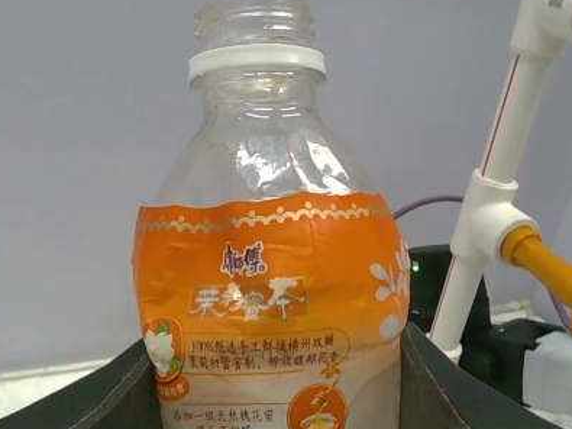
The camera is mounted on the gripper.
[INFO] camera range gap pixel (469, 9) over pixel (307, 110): 21 inches.
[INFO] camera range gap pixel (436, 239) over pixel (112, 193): 8 inches.
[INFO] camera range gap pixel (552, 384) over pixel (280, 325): 13 inches.
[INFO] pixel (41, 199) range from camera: 22 inches.
